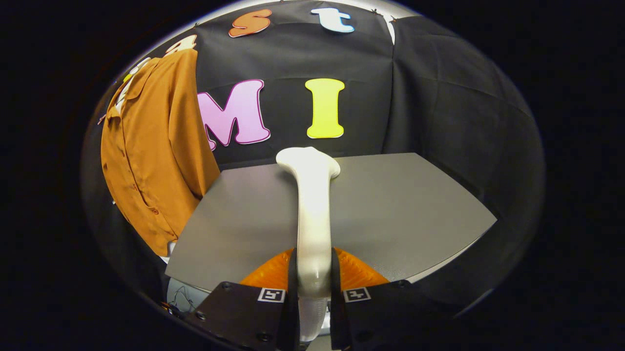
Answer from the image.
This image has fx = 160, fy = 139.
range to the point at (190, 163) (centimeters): 22.4
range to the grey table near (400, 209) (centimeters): 20.4
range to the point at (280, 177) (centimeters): 29.8
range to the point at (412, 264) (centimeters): 12.6
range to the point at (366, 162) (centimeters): 33.5
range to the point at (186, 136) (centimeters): 19.9
